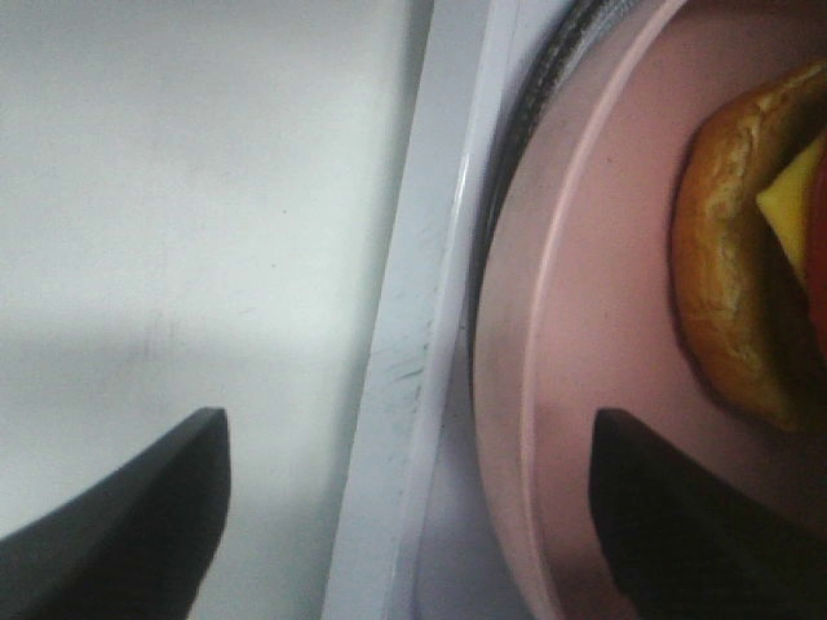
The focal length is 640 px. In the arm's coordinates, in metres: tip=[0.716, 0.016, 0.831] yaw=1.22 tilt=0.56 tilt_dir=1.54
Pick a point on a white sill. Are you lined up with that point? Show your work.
White sill: at (414, 324)
Where the gripper would land: (271, 349)
Offset right in the image ≈ 0.024 m
Offset up in the image ≈ 0.013 m
Image right, in the arm's axes = (cos(yaw), sin(yaw)) = (cos(1.22), sin(1.22)) = (0.344, 0.939)
Image up, in the arm's axes = (-sin(yaw), cos(yaw)) = (-0.939, 0.344)
Move = offset right · image right + offset up · image up = 0.024 · (0.344, 0.939) + 0.013 · (-0.939, 0.344) = (-0.004, 0.027) m
Target = tip + move = (0.716, 0.016) + (-0.004, 0.027) = (0.712, 0.043) m
Distance to move = √((-0.004)² + 0.027²) = 0.027 m
Lined up (within 0.02 m)? 0.027 ≥ 0.02, so no
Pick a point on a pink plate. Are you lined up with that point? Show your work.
Pink plate: at (588, 336)
Where the gripper would land: (271, 349)
Offset right in the image ≈ 0.069 m
Offset up in the image ≈ 0.007 m
Image right, in the arm's axes = (cos(yaw), sin(yaw)) = (cos(1.22), sin(1.22)) = (0.344, 0.939)
Image up, in the arm's axes = (-sin(yaw), cos(yaw)) = (-0.939, 0.344)
Move = offset right · image right + offset up · image up = 0.069 · (0.344, 0.939) + 0.007 · (-0.939, 0.344) = (0.017, 0.067) m
Target = tip + move = (0.716, 0.016) + (0.017, 0.067) = (0.733, 0.083) m
Distance to move = √(0.017² + 0.067²) = 0.069 m
Lined up (within 0.02 m)? 0.069 ≥ 0.02, so no
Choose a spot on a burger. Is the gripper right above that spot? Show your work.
Burger: at (748, 265)
Where the gripper would land: (271, 349)
Offset right in the image ≈ 0.099 m
Offset up in the image ≈ 0.028 m
Image right, in the arm's axes = (cos(yaw), sin(yaw)) = (cos(1.22), sin(1.22)) = (0.344, 0.939)
Image up, in the arm's axes = (-sin(yaw), cos(yaw)) = (-0.939, 0.344)
Move = offset right · image right + offset up · image up = 0.099 · (0.344, 0.939) + 0.028 · (-0.939, 0.344) = (0.008, 0.103) m
Target = tip + move = (0.716, 0.016) + (0.008, 0.103) = (0.724, 0.119) m
Distance to move = √(0.008² + 0.103²) = 0.103 m
Lined up (within 0.02 m)? 0.103 ≥ 0.02, so no
